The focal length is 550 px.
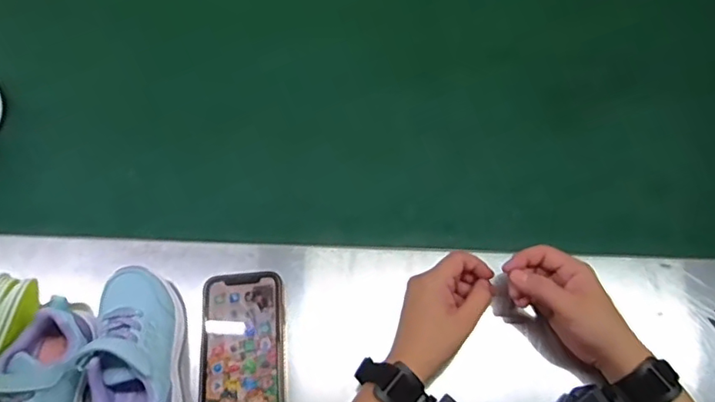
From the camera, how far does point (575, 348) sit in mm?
507

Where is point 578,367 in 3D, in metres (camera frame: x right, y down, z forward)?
(0.212, 0.160, 0.523)

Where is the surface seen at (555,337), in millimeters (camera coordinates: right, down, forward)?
(194, 134, 535)

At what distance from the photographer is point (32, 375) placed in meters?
0.485

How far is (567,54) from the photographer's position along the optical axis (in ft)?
2.207

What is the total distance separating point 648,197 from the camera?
61.5cm

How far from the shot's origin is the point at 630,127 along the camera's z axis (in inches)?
25.02

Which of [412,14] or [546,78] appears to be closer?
[546,78]

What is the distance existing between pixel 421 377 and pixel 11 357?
35.5 centimetres

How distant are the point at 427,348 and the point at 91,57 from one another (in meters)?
0.609

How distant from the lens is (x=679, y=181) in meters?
0.611

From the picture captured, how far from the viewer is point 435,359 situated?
48.3 cm

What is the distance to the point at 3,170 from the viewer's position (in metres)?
0.704

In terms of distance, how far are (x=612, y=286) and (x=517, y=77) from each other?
279 millimetres

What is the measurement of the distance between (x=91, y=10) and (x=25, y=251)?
0.358 metres

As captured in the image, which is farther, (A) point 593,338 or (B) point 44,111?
(B) point 44,111

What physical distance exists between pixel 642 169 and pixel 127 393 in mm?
582

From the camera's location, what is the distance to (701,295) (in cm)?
54.6

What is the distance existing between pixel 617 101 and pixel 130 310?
57.6cm

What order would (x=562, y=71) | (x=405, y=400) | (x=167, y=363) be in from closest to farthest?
(x=405, y=400) < (x=167, y=363) < (x=562, y=71)

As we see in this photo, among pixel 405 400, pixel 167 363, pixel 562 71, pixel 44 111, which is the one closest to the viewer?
pixel 405 400

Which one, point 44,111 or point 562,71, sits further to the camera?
point 44,111

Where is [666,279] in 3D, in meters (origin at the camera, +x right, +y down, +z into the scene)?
(0.317, 0.080, 0.556)
